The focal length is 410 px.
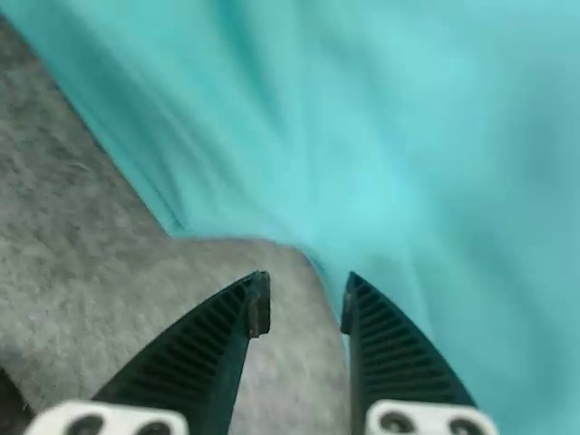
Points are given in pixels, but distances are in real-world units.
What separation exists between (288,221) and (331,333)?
0.061 m

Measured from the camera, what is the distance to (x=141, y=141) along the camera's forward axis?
14.1 centimetres

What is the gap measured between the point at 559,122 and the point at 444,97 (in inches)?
1.65

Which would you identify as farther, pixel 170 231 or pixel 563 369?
pixel 563 369

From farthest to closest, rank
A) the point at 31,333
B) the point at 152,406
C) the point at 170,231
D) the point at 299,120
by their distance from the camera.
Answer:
the point at 31,333 → the point at 170,231 → the point at 299,120 → the point at 152,406

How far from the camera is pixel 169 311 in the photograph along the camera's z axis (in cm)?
17.5

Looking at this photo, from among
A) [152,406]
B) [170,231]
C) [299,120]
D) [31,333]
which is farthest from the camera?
[31,333]

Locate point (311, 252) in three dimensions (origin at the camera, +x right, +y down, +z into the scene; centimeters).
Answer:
(0.5, 1.4, 16.0)

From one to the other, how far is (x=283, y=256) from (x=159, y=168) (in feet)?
0.190

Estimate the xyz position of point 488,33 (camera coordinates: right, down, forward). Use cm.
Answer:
(6.0, -5.9, 13.1)

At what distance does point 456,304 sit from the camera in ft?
0.570

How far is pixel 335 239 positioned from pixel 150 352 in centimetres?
8.0

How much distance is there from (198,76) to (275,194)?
4.5 cm

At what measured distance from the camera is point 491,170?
0.150m

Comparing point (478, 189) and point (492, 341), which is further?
point (492, 341)

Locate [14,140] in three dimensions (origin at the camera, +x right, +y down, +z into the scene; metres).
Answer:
(-0.101, -0.028, 0.145)

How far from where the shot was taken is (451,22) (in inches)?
5.10

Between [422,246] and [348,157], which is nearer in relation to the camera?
[348,157]

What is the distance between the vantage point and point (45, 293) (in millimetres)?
171

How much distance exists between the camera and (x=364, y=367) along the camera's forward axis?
90 mm

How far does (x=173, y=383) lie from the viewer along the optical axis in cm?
8.4

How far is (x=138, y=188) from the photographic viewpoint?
152 millimetres

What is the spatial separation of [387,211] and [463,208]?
30 mm
